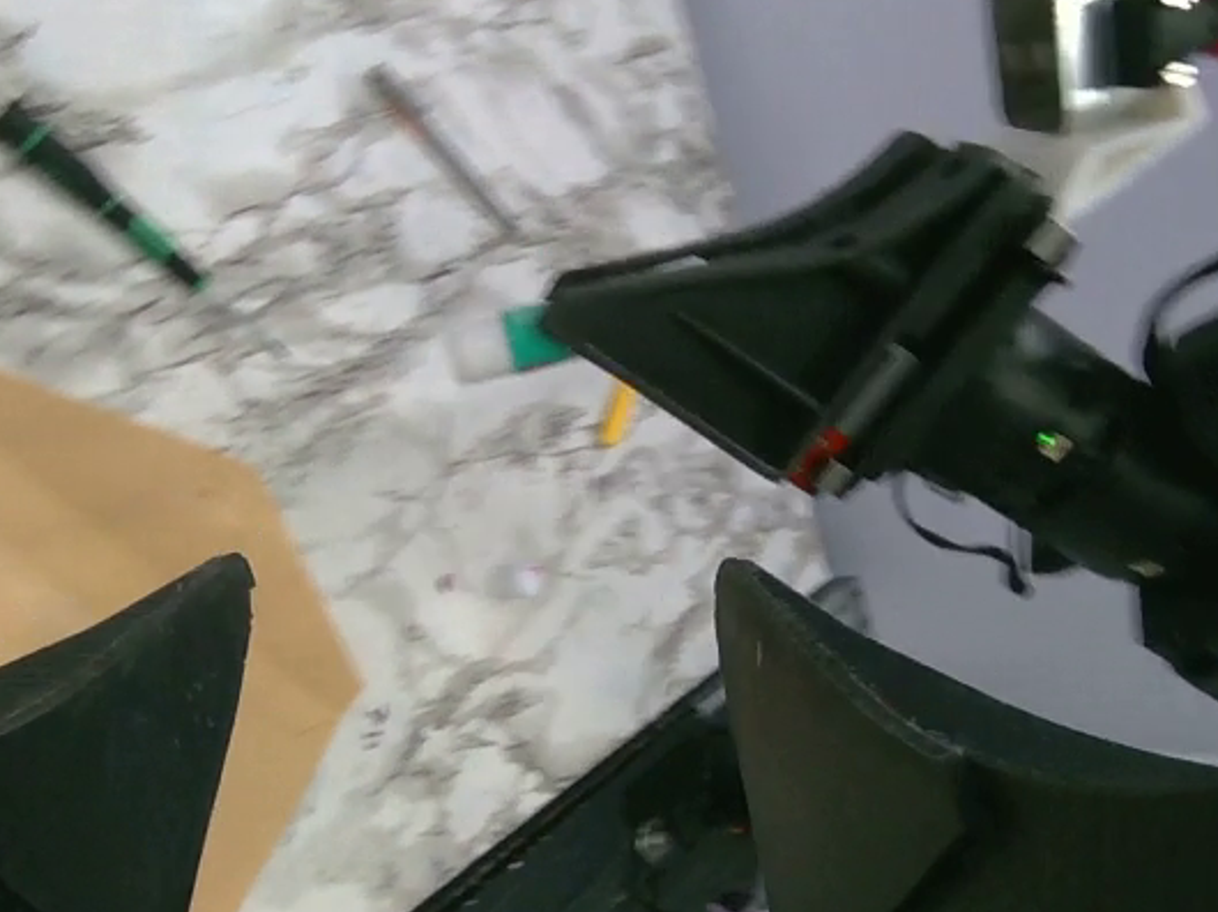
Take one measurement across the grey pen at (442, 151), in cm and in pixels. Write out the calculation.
Actual span ≈ 12.9 cm
Opposite edges: (375, 70), (513, 236)
Span in the image = √((513 - 375)² + (236 - 70)²) = 216 px
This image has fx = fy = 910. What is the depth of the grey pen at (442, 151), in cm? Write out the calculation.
Distance = focal length · actual span / span in the image = 910 · 12.9 / 216 = 54.3 cm
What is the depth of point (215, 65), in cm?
42.9
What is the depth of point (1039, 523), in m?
0.277
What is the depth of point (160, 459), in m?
0.367
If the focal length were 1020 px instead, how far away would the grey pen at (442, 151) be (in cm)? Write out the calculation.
Distance = focal length · actual span / span in the image = 1020 · 12.9 / 216 = 60.9 cm
